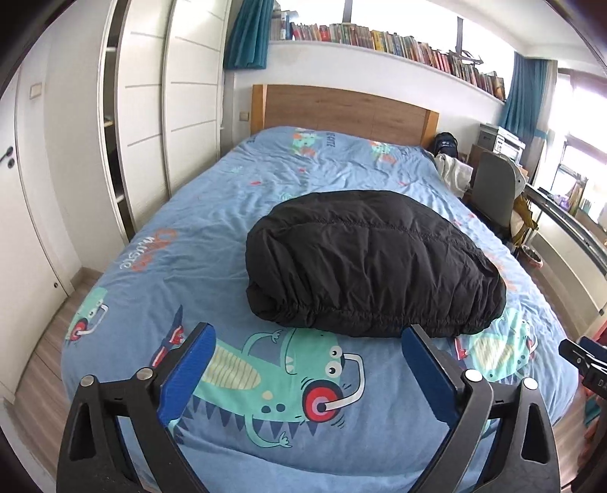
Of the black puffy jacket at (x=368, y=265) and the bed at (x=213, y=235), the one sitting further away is the bed.
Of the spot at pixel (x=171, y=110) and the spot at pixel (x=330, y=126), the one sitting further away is the spot at pixel (x=330, y=126).
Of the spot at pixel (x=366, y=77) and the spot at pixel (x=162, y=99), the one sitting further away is the spot at pixel (x=366, y=77).
